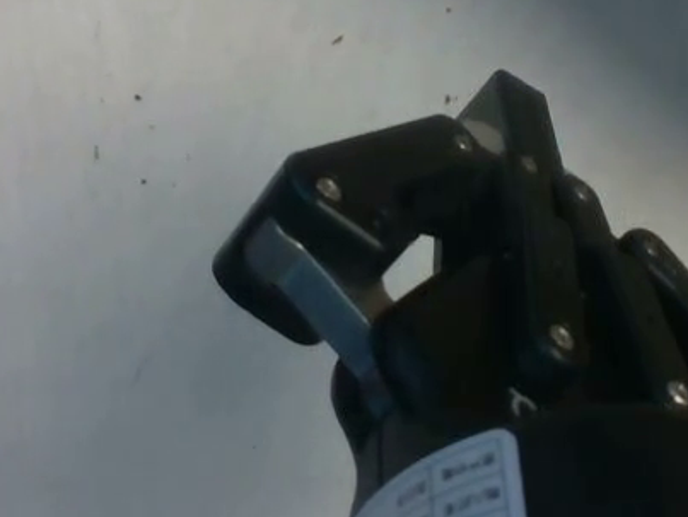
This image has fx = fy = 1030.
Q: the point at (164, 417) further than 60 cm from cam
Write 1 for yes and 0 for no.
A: 0
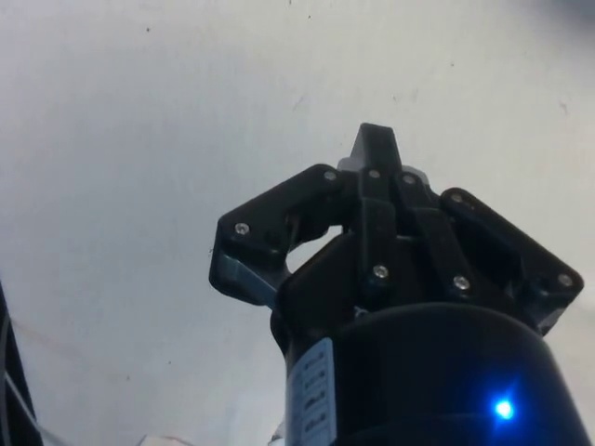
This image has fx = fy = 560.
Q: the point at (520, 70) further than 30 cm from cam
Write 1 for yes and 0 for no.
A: 1
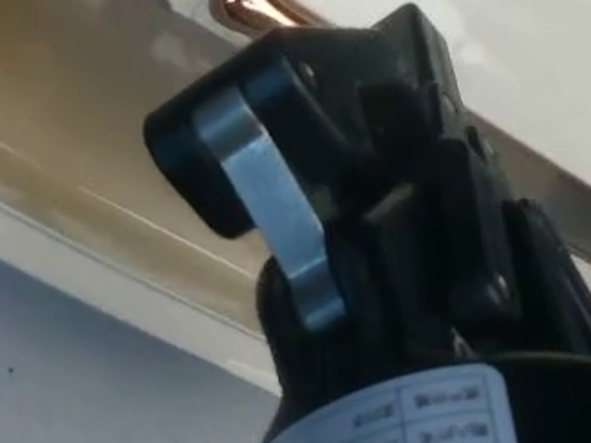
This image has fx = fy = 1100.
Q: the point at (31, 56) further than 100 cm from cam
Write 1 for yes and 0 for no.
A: 0
